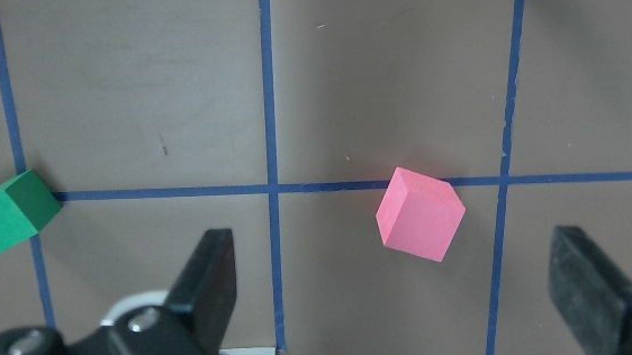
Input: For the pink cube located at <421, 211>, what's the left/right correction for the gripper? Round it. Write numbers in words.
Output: right by four centimetres
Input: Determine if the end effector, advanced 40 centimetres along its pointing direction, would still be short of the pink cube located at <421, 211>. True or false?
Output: false
